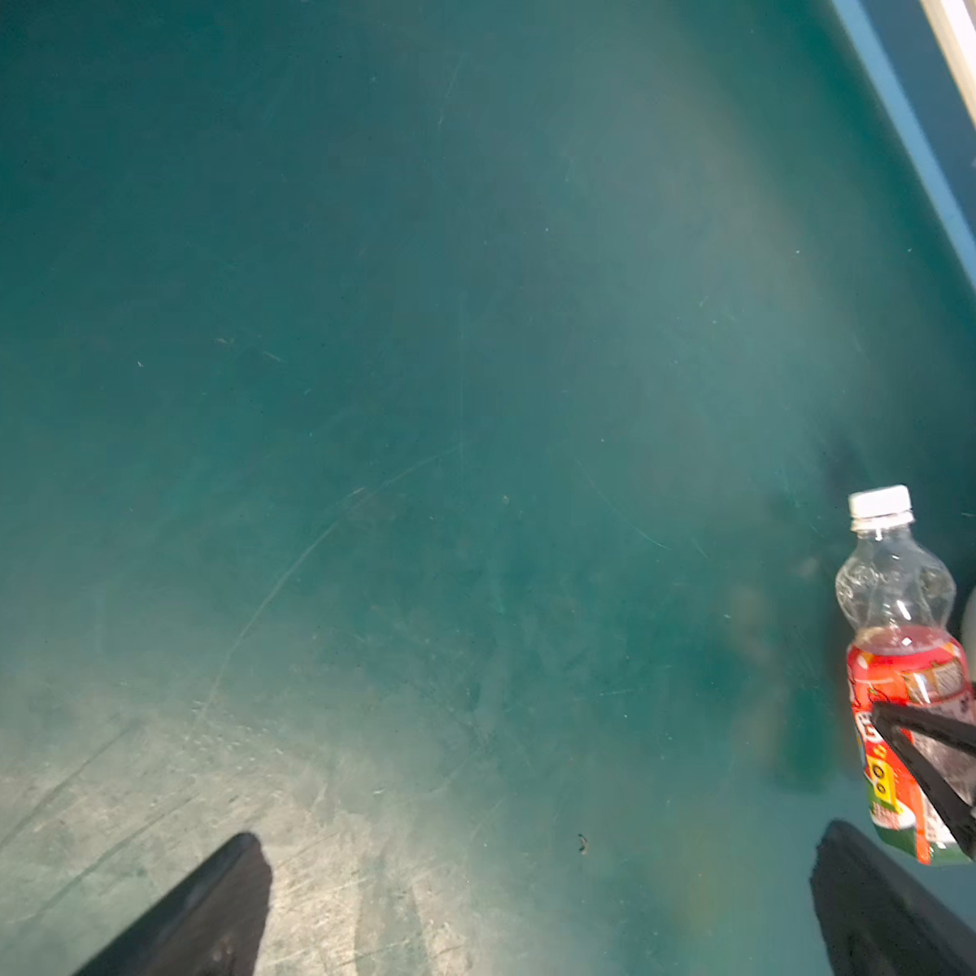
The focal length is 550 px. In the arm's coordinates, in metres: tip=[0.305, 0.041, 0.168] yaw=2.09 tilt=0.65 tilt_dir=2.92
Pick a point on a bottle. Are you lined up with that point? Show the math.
Bottle: at (893, 581)
Going straight down, the gripper lands at: (367, 647)
Offset right in the image ≈ 0.298 m
Offset up in the image ≈ 0.016 m
Image right, in the arm's axes = (cos(yaw), sin(yaw)) = (cos(2.09), sin(2.09)) = (-0.496, 0.868)
Image up, in the arm's axes = (-sin(yaw), cos(yaw)) = (-0.868, -0.496)
Move = offset right × image right + offset up × image up = 0.298 × (-0.496, 0.868) + 0.016 × (-0.868, -0.496) = (-0.162, 0.251) m
Target = tip + move = (0.305, 0.041) + (-0.162, 0.251) = (0.143, 0.292) m
Distance to move = √((-0.162)² + 0.251²) = 0.299 m
Lined up (within 0.02 m)? 0.299 ≥ 0.02, so no
